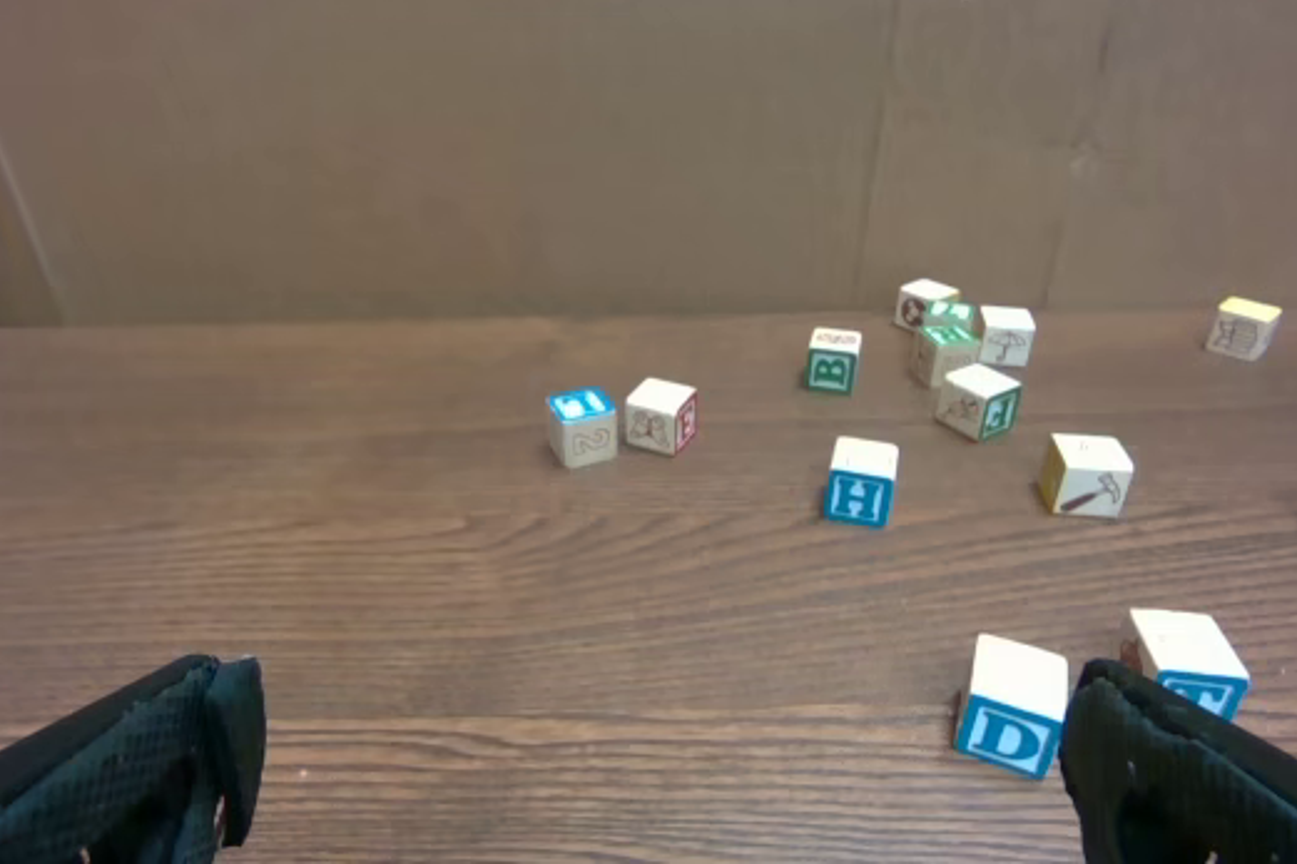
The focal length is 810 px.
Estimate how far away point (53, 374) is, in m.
0.549
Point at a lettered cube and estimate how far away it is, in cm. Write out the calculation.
Location: (1014, 703)
Endpoints: (1001, 765), (1028, 646)
Apparent size = √((1028 - 1001)² + (765 - 646)²) = 122 px
Real size ≈ 4.1 cm
Distance = focal length · real size / apparent size = 810 · 4.1 / 122 = 27.2 cm
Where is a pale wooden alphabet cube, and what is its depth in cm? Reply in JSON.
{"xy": [1181, 653], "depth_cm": 27.9}
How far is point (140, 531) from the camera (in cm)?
39.5
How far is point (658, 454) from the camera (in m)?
0.448
